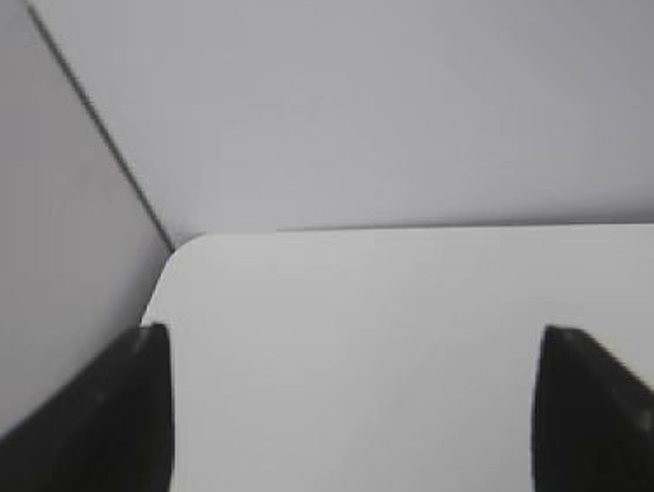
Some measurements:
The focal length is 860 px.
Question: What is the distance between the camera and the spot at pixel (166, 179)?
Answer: 21.4 inches

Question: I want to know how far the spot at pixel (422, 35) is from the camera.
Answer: 16.8 inches

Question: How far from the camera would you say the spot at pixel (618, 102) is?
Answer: 17.3 inches

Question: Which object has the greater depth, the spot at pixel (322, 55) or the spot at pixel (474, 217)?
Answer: The spot at pixel (474, 217)

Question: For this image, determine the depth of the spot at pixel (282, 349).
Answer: 18.9 inches

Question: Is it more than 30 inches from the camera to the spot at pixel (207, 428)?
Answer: No

